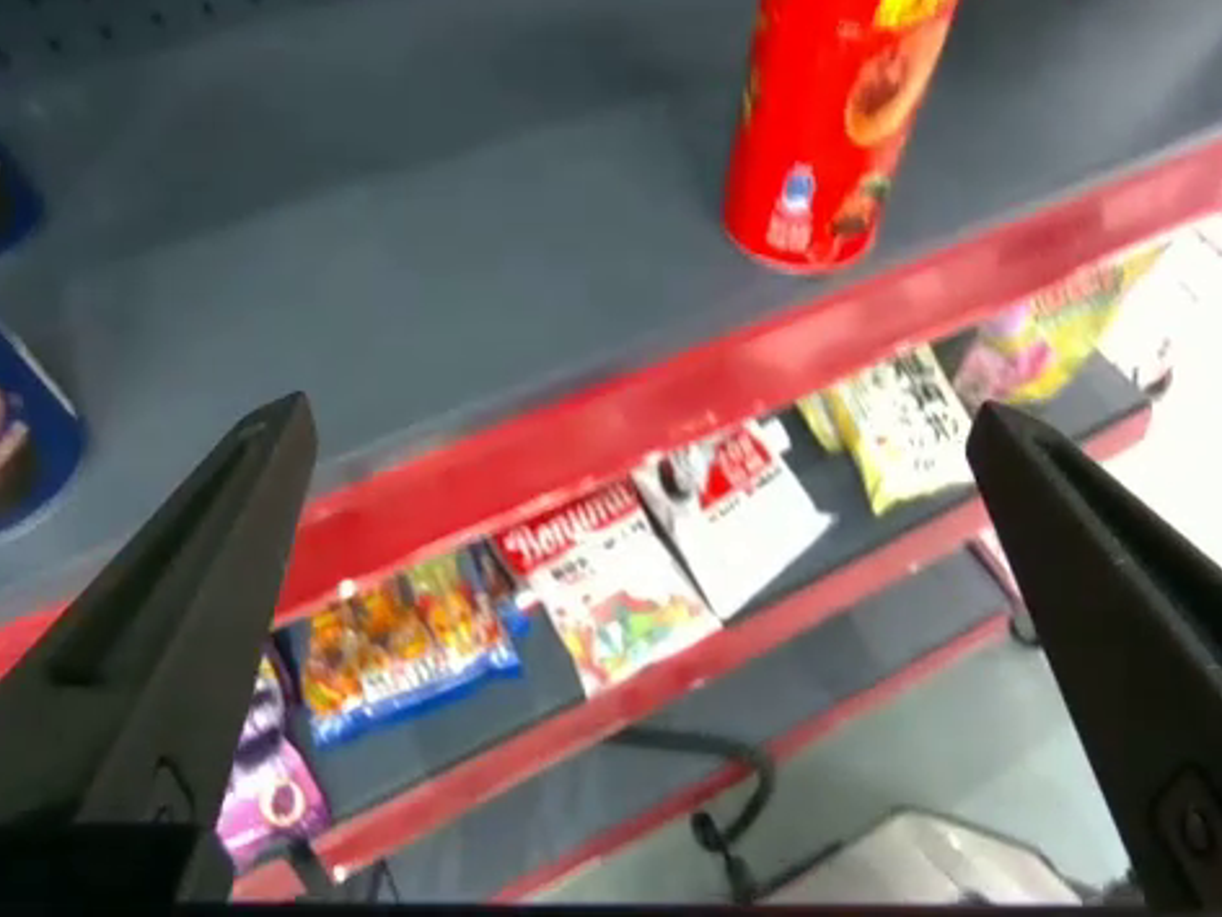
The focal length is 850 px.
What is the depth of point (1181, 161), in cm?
39.0
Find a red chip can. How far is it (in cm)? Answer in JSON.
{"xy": [847, 37], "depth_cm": 26.5}
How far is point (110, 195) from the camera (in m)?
0.365
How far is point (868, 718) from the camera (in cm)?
119.1
